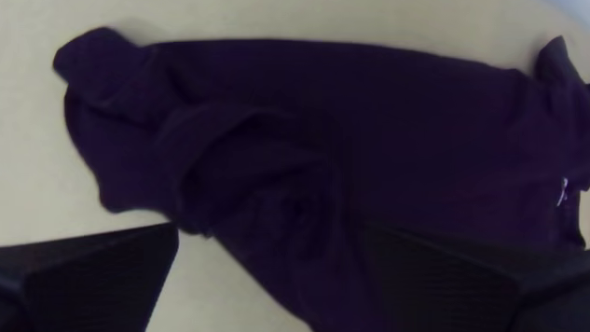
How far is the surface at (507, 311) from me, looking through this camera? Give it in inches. Roughly 1.8 inches from the viewpoint.
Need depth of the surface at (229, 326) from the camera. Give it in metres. Estimated at 0.231 metres.
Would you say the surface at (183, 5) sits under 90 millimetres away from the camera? No.
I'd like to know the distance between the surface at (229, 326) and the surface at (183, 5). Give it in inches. That's roughly 10.2 inches.
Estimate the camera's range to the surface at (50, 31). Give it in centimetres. The camera is 19.4 centimetres from the surface at (50, 31).
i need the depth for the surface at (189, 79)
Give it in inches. Looks like 8.1 inches.
